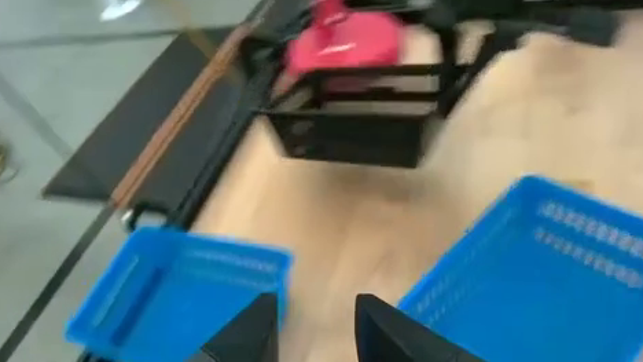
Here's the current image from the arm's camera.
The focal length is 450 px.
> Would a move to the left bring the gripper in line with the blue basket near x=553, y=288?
no
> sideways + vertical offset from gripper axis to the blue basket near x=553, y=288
Right: 18.9 centimeters and down: 8.4 centimeters.
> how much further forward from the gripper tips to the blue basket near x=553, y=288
About 19.2 centimeters.
